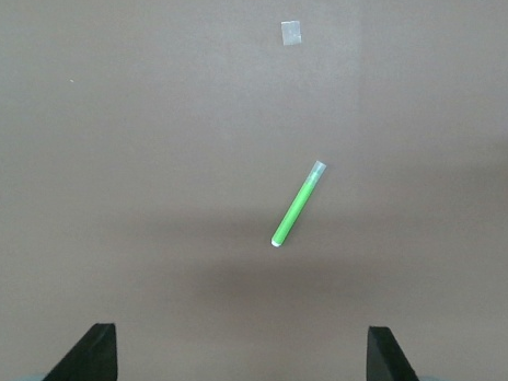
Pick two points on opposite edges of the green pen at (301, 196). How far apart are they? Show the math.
Physical size ~ 13.2 cm
Edges: (274, 246), (321, 163)
Size in pixels = sqrt((321 - 274)**2 + (246 - 163)**2) = 95 px
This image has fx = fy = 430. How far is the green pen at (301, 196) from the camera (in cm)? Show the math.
Distance = focal length * physical size / size in pixels = 430 * 13.2 / 95 = 59.7 cm
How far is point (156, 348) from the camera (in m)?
0.623
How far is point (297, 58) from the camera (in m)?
0.563
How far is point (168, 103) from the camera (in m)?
0.574
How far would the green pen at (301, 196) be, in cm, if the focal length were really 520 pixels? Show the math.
Distance = focal length * physical size / size in pixels = 520 * 13.2 / 95 = 72.3 cm
